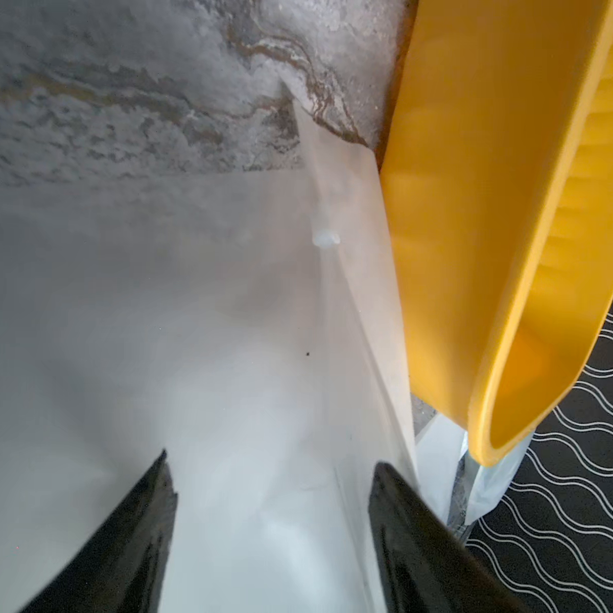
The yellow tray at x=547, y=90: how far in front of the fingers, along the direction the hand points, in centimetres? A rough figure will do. 4 cm
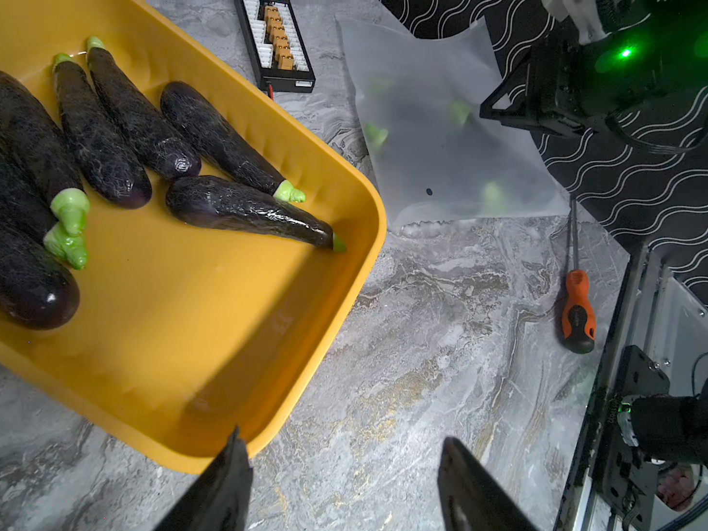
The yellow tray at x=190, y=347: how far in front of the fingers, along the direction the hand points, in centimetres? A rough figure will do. 15 cm
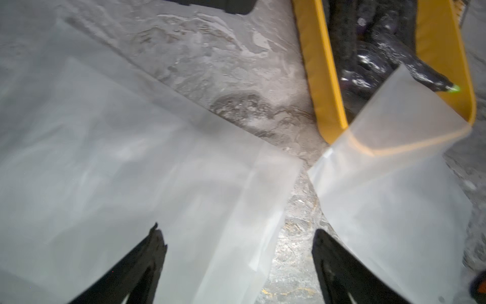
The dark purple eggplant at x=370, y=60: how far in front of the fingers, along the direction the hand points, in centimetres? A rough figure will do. 23 cm
